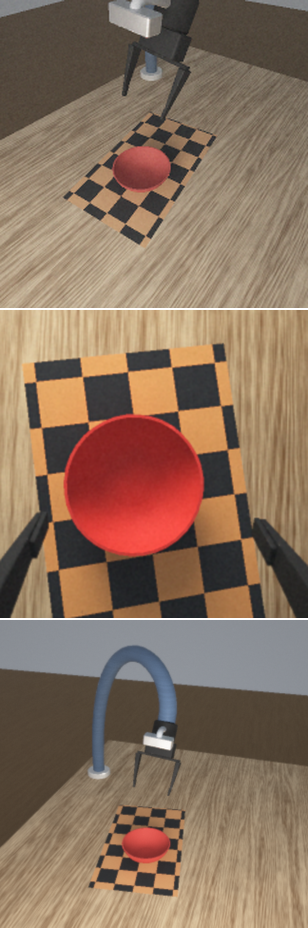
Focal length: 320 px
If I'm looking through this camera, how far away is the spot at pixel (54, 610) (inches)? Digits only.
13.9
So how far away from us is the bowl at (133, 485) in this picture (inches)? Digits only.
14.3
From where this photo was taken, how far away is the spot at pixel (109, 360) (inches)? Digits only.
14.1
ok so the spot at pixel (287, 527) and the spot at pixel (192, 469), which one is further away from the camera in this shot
spot at pixel (287, 527)
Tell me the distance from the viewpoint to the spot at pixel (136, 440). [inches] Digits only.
14.0
